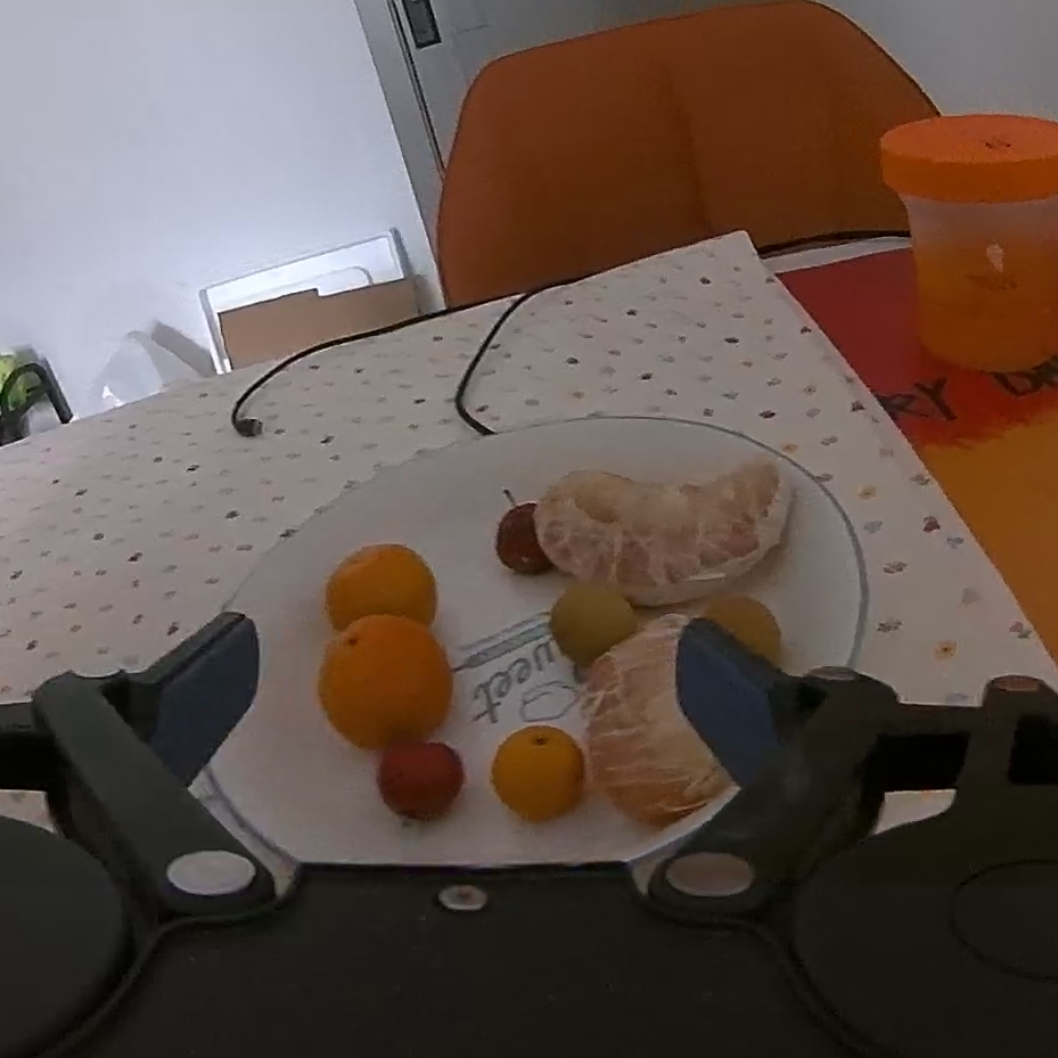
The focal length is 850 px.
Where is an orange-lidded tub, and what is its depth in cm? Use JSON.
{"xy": [983, 242], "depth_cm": 32.1}
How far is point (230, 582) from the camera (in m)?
0.374
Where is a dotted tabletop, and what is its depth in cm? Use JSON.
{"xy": [121, 516], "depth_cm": 46.7}
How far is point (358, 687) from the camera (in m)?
0.242
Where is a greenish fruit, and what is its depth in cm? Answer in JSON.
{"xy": [595, 618], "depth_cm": 25.9}
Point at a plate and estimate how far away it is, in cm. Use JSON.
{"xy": [827, 503], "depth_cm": 24.6}
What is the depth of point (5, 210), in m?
1.753
